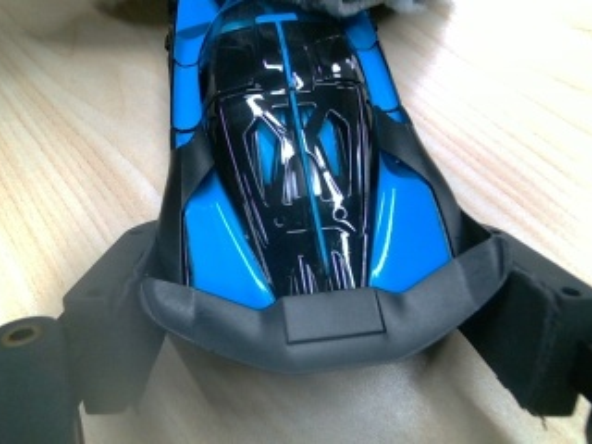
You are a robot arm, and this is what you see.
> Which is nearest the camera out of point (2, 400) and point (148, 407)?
point (2, 400)
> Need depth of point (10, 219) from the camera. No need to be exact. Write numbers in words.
one hundred fourteen millimetres
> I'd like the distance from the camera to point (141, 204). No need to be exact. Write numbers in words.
one hundred eighteen millimetres
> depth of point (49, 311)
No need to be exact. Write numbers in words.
one hundred millimetres
